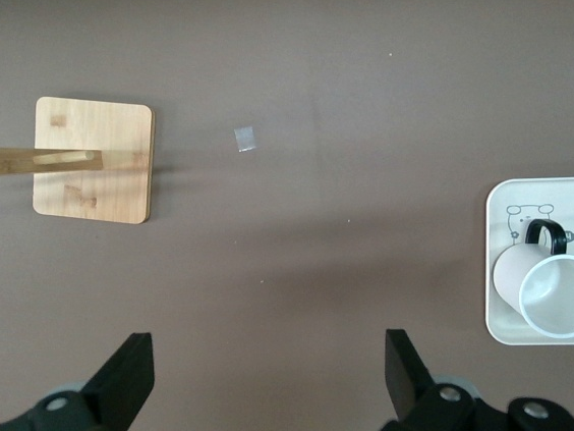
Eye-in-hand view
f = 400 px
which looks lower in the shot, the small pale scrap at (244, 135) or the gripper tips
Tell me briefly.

In the shot, the gripper tips appear lower than the small pale scrap at (244, 135).

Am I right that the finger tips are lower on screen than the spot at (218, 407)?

No.

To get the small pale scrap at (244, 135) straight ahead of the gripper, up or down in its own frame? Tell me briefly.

You'd move up.

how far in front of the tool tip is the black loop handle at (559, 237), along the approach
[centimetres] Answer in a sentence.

The approach-axis offset between the TCP and the black loop handle at (559, 237) is 27.6 cm.

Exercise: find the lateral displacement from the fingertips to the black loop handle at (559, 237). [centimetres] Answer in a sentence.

The lateral offset of the black loop handle at (559, 237) from the gripper fingertips is 30.6 cm to the right.

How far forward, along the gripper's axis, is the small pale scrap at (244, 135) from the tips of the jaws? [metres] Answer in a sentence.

Along the tool axis, the small pale scrap at (244, 135) sits beyond the tool tip by 0.370 m.

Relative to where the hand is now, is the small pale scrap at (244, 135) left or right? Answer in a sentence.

The small pale scrap at (244, 135) is positioned to the gripper's left.

